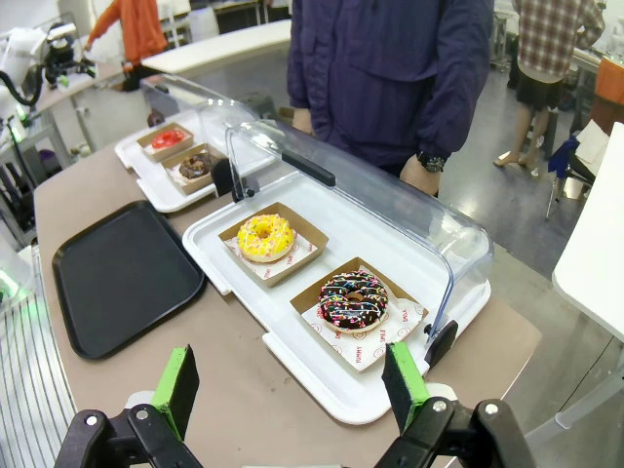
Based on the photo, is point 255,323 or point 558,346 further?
point 558,346

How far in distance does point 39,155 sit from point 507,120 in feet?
14.13

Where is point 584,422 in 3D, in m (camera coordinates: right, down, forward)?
(1.118, 0.745, 0.988)

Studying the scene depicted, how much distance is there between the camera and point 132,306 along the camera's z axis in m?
0.52

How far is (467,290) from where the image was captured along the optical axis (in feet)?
1.27

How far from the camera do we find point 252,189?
64.2 centimetres

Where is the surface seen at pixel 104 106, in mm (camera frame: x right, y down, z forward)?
(-1943, -1261, 2733)

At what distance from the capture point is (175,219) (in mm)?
675

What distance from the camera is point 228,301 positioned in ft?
1.71

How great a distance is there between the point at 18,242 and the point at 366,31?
2.60 m

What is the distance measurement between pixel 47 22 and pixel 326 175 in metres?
4.72

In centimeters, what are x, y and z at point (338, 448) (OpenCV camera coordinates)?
(3.0, 23.8, 35.6)

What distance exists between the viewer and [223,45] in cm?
173.3

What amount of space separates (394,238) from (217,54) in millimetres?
1523

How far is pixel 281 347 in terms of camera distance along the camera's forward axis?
0.43m

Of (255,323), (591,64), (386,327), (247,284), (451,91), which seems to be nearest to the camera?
(386,327)

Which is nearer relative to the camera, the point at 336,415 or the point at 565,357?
the point at 336,415

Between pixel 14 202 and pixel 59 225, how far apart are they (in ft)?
7.48

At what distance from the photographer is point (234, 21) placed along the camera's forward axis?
3.82m

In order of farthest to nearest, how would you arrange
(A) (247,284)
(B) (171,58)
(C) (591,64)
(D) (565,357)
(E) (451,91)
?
(C) (591,64)
(B) (171,58)
(D) (565,357)
(E) (451,91)
(A) (247,284)

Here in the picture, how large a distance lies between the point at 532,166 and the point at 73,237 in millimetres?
2734

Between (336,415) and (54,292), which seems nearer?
(336,415)

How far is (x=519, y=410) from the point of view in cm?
109.4
